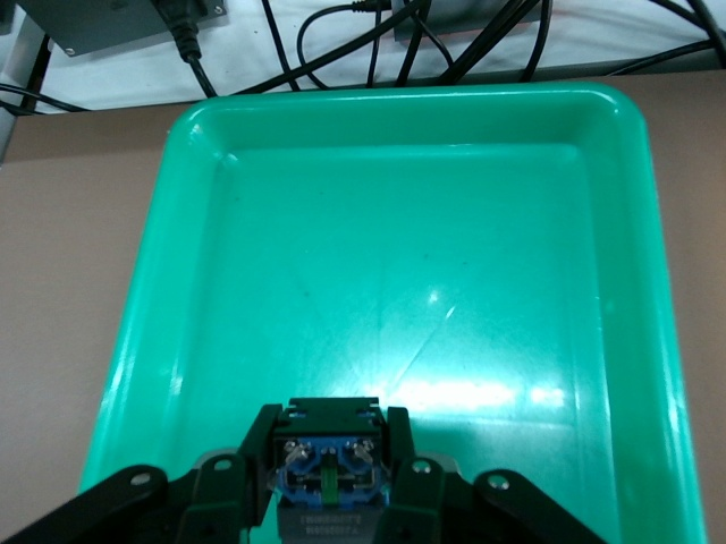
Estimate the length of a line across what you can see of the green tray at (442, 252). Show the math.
True size ≈ 25.1 cm
Edges: (136, 265), (673, 321)
Size in the image = √((673 − 136)² + (321 − 265)²) = 540 px
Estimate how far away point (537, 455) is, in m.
0.20
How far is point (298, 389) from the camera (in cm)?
21.9
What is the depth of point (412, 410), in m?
0.21
